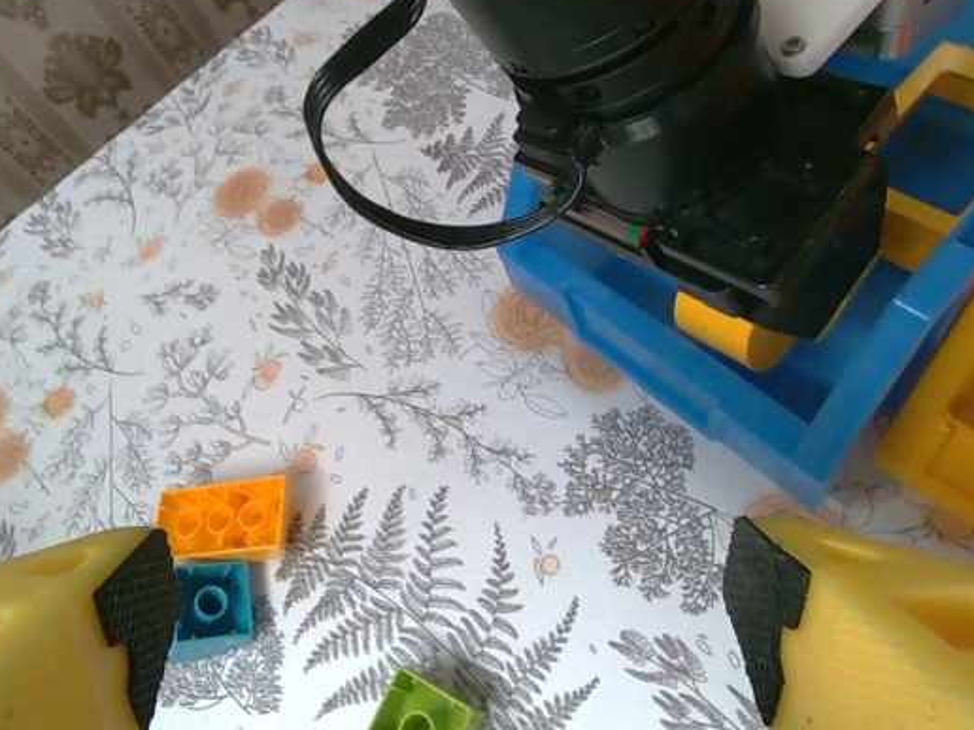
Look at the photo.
The left/right gap between the gripper fingers and the orange lego near [223, 515] measures 9.7 centimetres left.
In this image, the depth of the orange lego near [223, 515] is roughly 32.9 centimetres.
